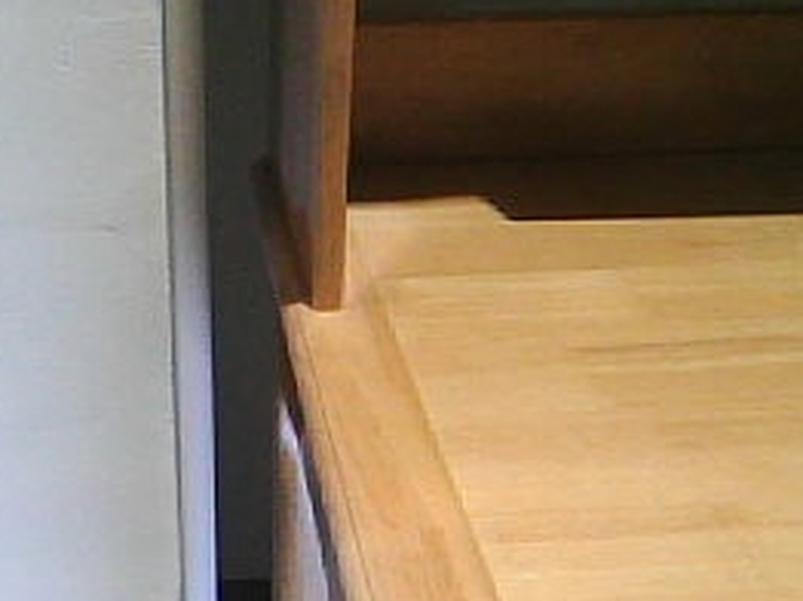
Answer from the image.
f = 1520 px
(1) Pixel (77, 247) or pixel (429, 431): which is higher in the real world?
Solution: pixel (77, 247)
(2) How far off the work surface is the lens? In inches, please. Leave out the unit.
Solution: 11.2
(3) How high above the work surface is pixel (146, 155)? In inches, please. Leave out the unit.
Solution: 3.0
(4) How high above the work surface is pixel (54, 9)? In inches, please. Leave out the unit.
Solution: 5.5
